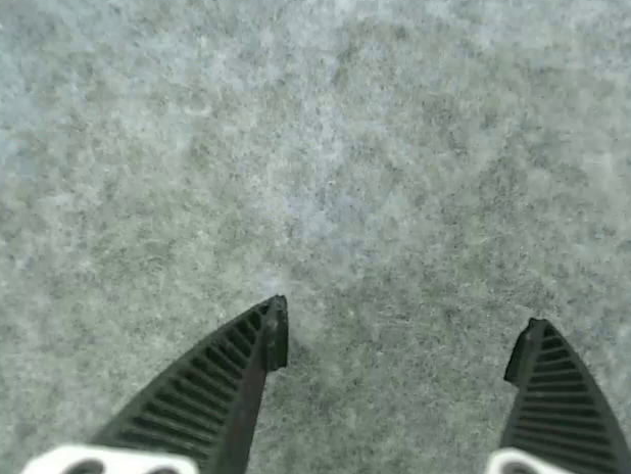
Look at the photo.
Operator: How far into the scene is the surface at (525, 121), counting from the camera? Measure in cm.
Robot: 16.5 cm
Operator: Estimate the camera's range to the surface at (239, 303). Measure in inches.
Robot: 5.9 in
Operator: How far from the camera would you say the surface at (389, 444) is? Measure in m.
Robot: 0.152 m
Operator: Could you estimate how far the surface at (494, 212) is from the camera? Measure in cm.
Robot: 16.1 cm
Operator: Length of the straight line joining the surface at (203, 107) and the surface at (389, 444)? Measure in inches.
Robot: 5.0 in
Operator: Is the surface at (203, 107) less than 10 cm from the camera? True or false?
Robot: False
